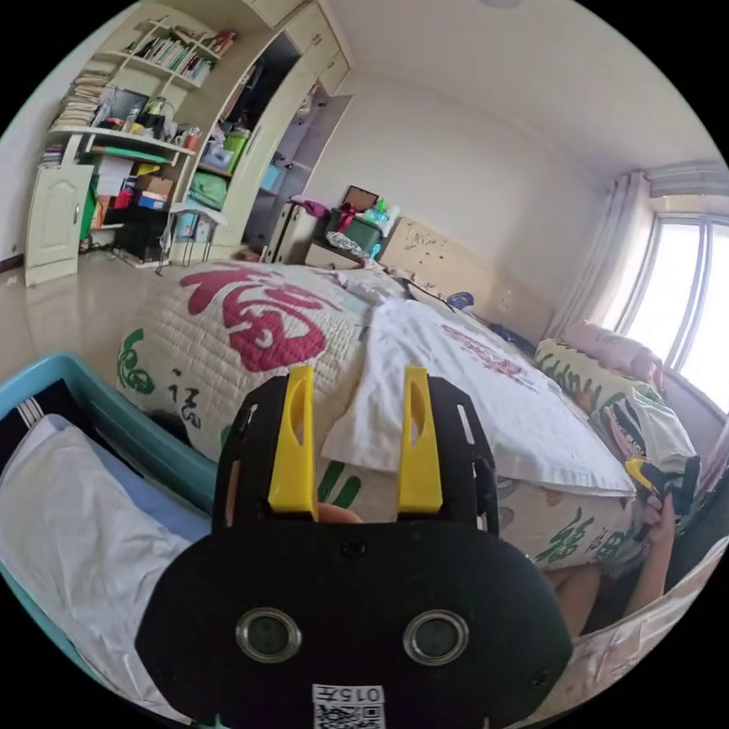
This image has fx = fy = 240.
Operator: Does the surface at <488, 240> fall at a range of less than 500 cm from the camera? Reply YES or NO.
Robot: YES.
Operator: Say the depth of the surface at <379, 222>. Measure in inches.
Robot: 90.4 in from the camera.
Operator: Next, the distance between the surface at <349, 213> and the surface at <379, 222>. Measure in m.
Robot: Approximately 0.338 m.
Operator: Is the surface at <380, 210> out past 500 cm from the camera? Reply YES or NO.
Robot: NO.
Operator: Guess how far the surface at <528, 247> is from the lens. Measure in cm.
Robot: Maybe 228.4 cm.
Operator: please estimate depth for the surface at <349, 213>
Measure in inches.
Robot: I'd say 85.8 in.
